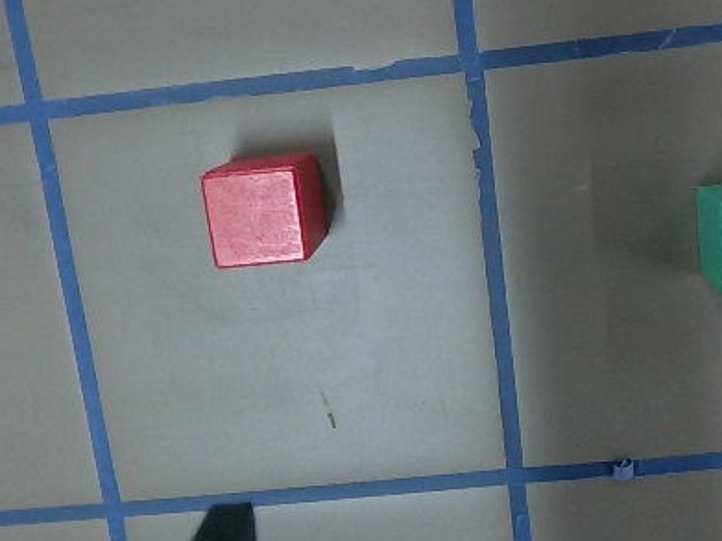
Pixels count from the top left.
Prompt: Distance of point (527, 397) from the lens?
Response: ~486 mm.

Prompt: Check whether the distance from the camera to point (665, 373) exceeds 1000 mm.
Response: No.

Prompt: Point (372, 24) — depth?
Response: ~447 mm.

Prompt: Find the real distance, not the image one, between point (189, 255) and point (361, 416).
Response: ~134 mm.

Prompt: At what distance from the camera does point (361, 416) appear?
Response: ~502 mm.

